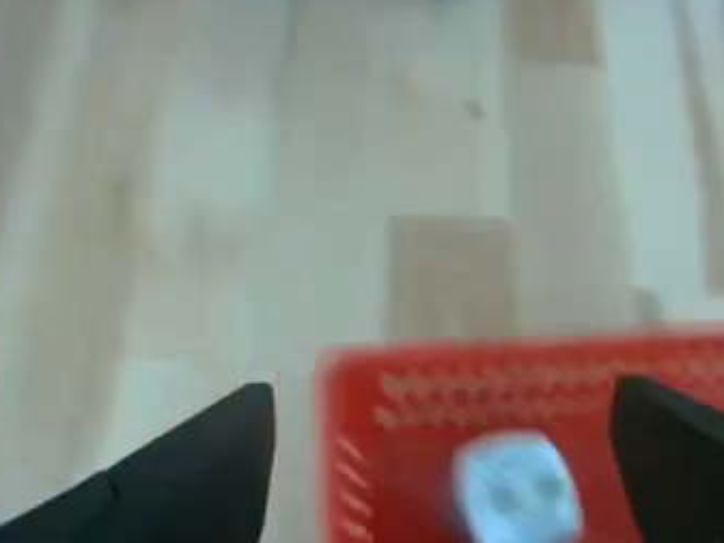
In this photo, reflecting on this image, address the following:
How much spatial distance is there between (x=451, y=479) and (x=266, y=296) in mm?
87

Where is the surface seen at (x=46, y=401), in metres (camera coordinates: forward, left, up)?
(0.226, 0.101, -0.042)

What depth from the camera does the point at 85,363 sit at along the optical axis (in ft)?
0.759

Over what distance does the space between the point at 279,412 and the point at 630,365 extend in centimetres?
11.0

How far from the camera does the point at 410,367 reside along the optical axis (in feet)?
0.592

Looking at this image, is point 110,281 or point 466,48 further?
point 466,48

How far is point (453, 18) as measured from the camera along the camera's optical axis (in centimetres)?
29.5

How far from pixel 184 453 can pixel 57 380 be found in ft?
0.559

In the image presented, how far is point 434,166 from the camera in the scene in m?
0.266

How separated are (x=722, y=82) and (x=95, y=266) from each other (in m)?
0.260

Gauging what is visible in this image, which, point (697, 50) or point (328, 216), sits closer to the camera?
point (328, 216)

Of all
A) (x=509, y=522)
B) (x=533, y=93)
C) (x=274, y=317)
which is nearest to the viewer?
(x=509, y=522)

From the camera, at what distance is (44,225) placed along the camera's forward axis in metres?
0.250

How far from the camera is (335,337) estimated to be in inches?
9.36

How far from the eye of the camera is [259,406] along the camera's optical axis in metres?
0.095

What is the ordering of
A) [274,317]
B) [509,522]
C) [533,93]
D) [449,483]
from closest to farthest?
[509,522] < [449,483] < [274,317] < [533,93]

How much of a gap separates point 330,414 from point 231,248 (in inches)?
3.83

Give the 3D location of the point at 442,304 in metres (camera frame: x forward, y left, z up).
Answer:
(0.244, -0.028, -0.012)

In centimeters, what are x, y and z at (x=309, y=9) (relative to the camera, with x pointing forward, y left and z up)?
(29.3, 2.2, 10.9)

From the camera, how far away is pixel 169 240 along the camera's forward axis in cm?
25.0

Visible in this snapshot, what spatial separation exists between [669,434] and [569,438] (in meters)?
0.144

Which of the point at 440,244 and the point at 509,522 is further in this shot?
the point at 440,244

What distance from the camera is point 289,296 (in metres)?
0.243
